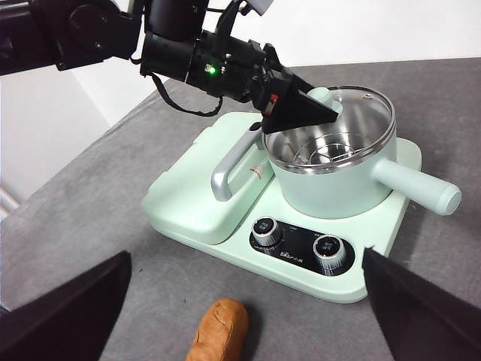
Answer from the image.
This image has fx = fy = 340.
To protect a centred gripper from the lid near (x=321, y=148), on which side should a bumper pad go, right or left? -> Right.
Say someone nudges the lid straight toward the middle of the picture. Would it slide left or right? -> Left.
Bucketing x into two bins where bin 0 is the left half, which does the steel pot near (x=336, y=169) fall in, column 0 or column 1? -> Column 1.
